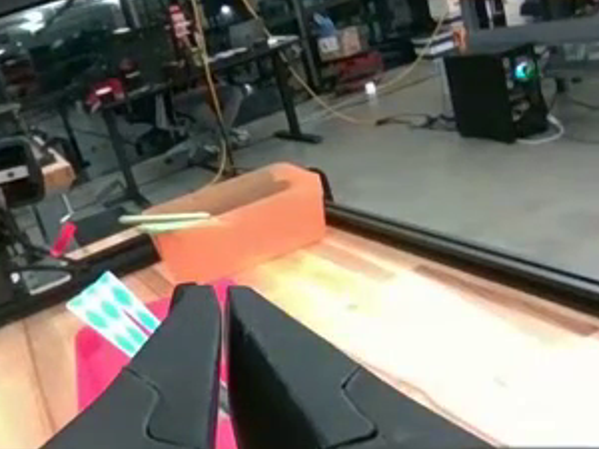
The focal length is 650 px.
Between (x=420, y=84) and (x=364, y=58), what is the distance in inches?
19.34

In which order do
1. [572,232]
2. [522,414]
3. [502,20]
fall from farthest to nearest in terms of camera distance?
[502,20]
[572,232]
[522,414]

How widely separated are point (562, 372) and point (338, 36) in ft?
16.73

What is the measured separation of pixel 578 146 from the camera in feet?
10.79

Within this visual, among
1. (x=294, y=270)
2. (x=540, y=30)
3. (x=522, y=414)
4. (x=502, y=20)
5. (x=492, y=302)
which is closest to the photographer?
(x=522, y=414)

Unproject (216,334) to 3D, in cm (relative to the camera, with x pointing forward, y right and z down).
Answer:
(8.6, -1.1, 1.4)

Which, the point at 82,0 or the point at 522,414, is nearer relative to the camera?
the point at 522,414

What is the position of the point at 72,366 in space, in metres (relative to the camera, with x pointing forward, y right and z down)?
(0.567, -0.206, 0.130)

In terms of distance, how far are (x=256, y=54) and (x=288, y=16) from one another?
66.9cm

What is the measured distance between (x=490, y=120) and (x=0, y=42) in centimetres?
302.5

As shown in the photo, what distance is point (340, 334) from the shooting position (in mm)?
515

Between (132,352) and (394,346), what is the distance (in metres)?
0.18

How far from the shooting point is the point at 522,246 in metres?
2.47

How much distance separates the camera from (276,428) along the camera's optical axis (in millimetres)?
78

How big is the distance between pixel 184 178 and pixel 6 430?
3844mm

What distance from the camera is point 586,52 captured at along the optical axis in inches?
159.68

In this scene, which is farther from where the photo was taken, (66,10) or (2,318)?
(66,10)

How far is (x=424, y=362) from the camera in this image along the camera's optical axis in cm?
45.7

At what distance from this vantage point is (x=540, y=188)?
2.92m

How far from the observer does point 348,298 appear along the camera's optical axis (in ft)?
1.87

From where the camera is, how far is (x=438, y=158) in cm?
362.0

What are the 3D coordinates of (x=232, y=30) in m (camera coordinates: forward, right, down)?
(4.570, -0.481, -1.371)

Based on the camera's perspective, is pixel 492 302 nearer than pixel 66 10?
Yes
